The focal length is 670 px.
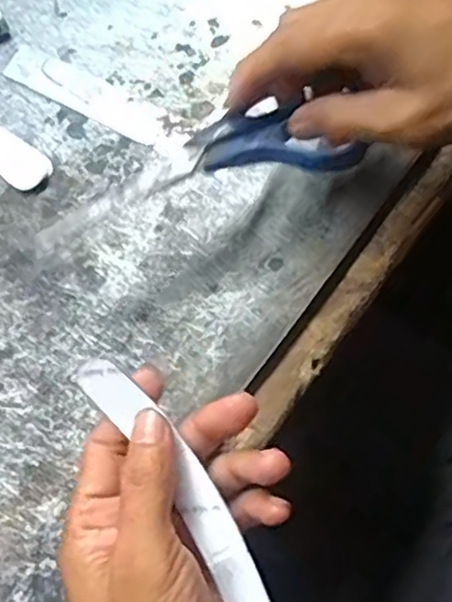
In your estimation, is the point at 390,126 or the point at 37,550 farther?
the point at 37,550

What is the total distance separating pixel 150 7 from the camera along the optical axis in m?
0.436

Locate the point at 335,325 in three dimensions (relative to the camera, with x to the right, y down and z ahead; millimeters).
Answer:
(58, 13, 353)

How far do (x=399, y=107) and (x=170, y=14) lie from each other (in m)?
0.213

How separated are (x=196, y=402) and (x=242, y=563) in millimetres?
91

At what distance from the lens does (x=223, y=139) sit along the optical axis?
329 millimetres

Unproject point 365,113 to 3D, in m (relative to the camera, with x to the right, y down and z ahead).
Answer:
(0.062, -0.083, 0.292)

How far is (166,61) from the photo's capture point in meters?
0.420

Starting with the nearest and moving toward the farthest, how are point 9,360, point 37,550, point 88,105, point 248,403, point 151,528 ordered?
point 151,528 < point 248,403 < point 37,550 < point 9,360 < point 88,105

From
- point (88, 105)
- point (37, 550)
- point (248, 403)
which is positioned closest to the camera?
point (248, 403)

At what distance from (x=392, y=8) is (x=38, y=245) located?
22.1 cm

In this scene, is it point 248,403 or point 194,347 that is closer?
point 248,403

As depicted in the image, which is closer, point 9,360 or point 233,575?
point 233,575

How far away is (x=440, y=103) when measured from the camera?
0.904 feet

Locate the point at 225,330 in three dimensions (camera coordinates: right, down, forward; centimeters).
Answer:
(0.0, 1.5, 35.1)

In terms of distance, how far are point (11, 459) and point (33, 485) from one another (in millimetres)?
18

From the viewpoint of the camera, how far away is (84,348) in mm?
356

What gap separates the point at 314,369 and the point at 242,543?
0.111 metres

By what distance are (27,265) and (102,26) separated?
0.550 ft

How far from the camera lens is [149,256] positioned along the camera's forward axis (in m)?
0.372

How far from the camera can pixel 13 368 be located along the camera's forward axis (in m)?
0.355

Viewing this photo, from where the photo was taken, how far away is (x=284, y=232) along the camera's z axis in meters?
0.369

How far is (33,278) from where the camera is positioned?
373 mm
